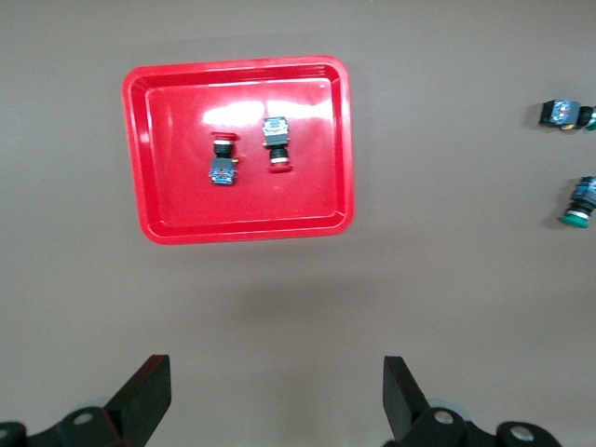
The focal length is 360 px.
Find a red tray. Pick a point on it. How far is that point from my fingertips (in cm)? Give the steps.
Where the fingertips would meet: at (278, 364), depth ~ 16.4 cm
Red tray: at (177, 104), depth ~ 55.1 cm
Forward = object depth - fingertip depth = 55.1 - 16.4 = 38.7 cm
Right of the fingertips ~ -17.9 cm
Down from the fingertips ~ -25.1 cm
Distance = sqrt(forward**2 + right**2 + down**2) = sqrt(38.7**2 + (-17.9)**2 + (-25.1)**2) = 49.5 cm
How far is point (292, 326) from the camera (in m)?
0.617
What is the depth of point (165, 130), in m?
0.557
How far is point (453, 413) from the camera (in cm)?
10.5
